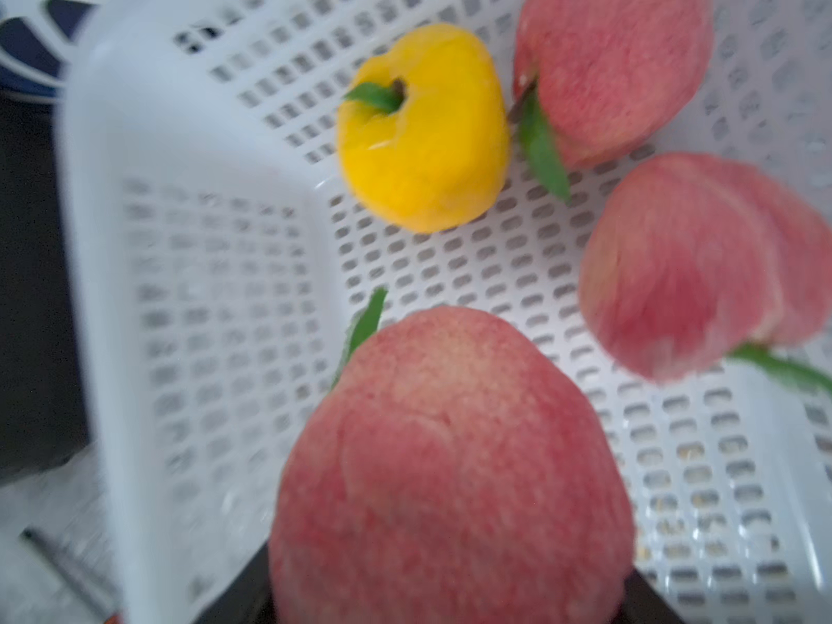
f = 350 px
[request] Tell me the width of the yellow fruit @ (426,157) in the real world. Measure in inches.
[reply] about 2.8 inches
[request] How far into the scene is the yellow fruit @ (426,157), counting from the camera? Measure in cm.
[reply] about 13.6 centimetres
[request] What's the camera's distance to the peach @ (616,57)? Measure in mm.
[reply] about 116 millimetres
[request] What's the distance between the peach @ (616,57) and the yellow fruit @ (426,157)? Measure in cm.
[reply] about 7.1 centimetres
